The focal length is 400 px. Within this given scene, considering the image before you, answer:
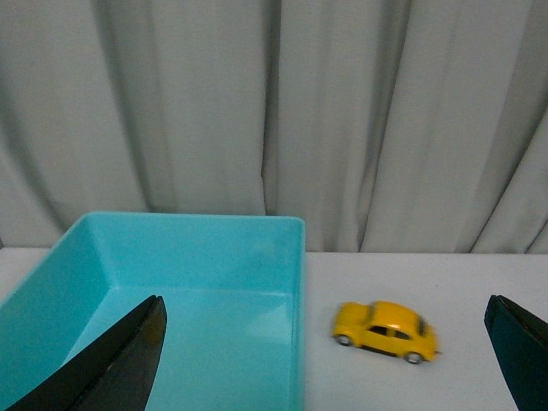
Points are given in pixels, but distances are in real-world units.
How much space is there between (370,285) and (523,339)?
0.415 metres

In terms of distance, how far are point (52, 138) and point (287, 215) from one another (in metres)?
0.293

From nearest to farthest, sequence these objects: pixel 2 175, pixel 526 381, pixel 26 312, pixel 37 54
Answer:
pixel 526 381, pixel 26 312, pixel 37 54, pixel 2 175

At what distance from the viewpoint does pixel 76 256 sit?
429 millimetres

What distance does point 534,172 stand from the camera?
1.507 ft

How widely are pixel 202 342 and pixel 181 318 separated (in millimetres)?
44

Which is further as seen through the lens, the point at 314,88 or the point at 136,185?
the point at 136,185

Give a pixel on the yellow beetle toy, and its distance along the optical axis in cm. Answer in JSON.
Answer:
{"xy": [384, 330], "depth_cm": 40.0}

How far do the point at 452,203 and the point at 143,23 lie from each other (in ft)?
1.321

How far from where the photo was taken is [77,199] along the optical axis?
0.516m

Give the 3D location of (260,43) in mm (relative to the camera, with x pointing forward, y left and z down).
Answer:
(396, 13, -159)

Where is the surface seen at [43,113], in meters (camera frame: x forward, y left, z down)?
(0.451, 0.258, -0.103)

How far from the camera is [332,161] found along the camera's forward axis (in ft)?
1.528

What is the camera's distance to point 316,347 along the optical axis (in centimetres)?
40.9

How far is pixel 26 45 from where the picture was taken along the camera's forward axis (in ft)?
1.348

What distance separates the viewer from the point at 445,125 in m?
0.425

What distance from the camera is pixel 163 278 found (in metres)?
0.477

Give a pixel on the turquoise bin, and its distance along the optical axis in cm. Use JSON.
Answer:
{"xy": [301, 270], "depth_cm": 36.1}

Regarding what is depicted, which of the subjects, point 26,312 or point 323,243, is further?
point 323,243
